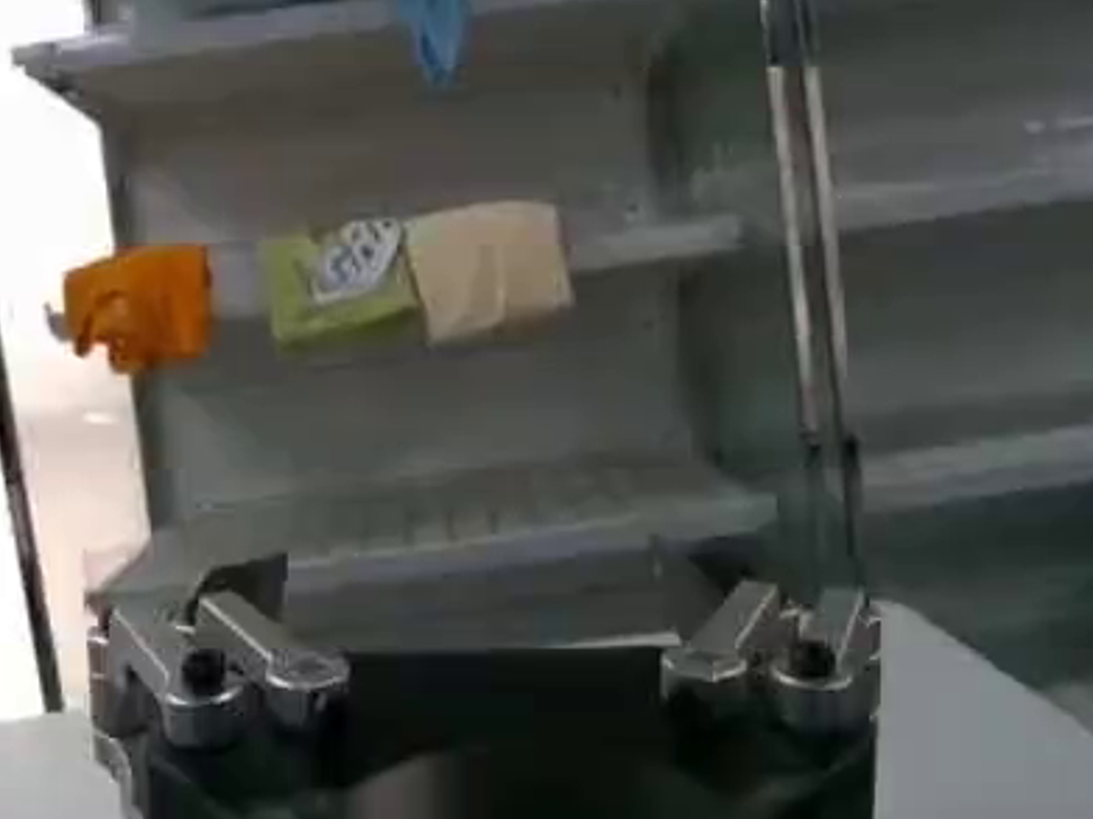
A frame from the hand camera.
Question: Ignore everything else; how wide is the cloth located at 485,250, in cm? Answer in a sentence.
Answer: The width across the cloth located at 485,250 works out to 19.3 cm.

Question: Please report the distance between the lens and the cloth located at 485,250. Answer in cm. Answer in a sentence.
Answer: The z-distance from the camera to the cloth located at 485,250 is 117.0 cm.

